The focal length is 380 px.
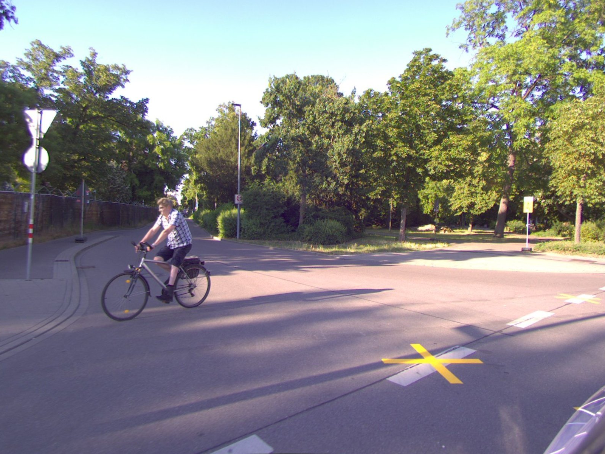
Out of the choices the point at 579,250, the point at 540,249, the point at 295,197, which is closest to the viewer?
the point at 579,250

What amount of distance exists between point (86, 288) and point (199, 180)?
31.3 metres

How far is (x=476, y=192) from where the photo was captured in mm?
44014

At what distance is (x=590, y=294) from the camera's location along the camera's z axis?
8.16m

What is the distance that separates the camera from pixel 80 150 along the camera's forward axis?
25885mm

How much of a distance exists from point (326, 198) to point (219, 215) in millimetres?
8155

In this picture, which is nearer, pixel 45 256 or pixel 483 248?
pixel 45 256

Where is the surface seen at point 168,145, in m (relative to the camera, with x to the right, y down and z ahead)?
(-21.15, -12.37, 58.40)

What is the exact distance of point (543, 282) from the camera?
10003mm

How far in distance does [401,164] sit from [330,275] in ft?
46.2

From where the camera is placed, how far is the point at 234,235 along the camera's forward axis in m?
25.4

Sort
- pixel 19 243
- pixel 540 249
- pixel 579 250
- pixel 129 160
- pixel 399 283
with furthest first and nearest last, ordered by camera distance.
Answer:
pixel 129 160, pixel 540 249, pixel 579 250, pixel 19 243, pixel 399 283

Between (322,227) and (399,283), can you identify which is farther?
(322,227)

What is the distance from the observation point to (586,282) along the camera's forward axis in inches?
400

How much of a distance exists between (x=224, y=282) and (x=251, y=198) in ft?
51.6

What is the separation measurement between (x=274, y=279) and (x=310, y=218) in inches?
580

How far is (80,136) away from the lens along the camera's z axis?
2571cm

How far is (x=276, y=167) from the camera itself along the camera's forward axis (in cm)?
2400

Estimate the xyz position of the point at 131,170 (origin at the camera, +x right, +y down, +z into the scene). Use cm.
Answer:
(-2541, -807, 5487)

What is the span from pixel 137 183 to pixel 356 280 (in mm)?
50967

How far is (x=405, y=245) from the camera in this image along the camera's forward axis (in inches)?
836

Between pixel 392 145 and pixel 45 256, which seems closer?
pixel 45 256

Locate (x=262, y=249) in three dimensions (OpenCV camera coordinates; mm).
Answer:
(-1989, 1048, 18428)
